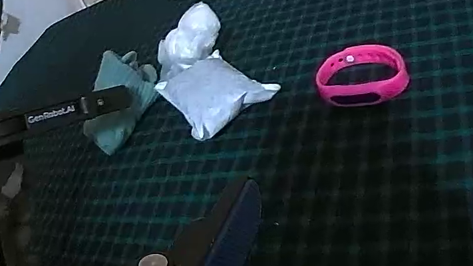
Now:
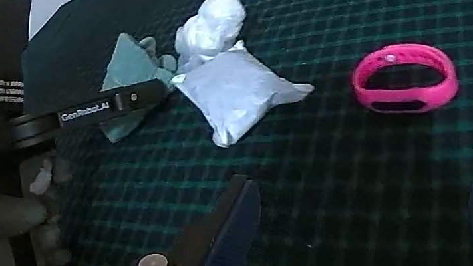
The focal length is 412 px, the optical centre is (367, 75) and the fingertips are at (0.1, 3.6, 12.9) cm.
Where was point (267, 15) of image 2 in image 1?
[242, 27]
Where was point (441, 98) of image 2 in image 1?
[393, 90]
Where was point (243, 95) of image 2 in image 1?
[218, 95]
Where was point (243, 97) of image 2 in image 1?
[219, 97]
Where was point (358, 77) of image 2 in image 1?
[321, 76]
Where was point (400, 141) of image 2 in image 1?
[357, 130]
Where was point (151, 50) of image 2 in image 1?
[134, 64]
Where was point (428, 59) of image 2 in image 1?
[384, 58]
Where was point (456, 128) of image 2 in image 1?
[408, 116]
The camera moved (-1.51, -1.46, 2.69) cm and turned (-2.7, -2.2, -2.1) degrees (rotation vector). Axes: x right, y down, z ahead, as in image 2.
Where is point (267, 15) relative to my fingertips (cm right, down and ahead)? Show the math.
Same point in image 1: (242, 27)
Lens distortion: too large to triangulate
Depth by eye ≈ 36.3 cm
Right of the camera ≈ -9.0 cm
Down from the camera ≈ -5.4 cm
From the fingertips = (right, down, depth) − fingertips = (-9.0, -5.4, 36.3) − (0.1, 3.6, 12.9) = (-9.1, -9.0, 23.4) cm
Between the fingers? no
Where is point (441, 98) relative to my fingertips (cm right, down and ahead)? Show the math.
Same point in image 1: (393, 90)
Lens distortion: small
Without the rotation = (393, 90) rotated by (2.7, 2.2, 2.1) degrees = (409, 72)
Parallax in x = 409 − 441 = -32 px
Pixels from centre = 409 − 367 = 42 px
Depth = (focal length × move right − pixels from centre × move ahead) ÷ parallax = (412 × (-1.51) − 42 × 2.69) ÷ (-32) = (-622.12 − 112.98) ÷ (-32) = -735.1 ÷ (-32) = 23.0 cm
Right of the camera = (x − centre x) × depth ÷ focal length = (441 − 367) × 23.0 ÷ 412 = 4.1 cm
Down from the camera = (y − centre y) × depth ÷ focal length = (98 − 75) × 23.0 ÷ 412 = 1.3 cm
From the fingertips = (right, down, depth) − fingertips = (4.1, 1.3, 23.0) − (0.1, 3.6, 12.9) = (4.0, -2.3, 10.1) cm
Between the fingers? no
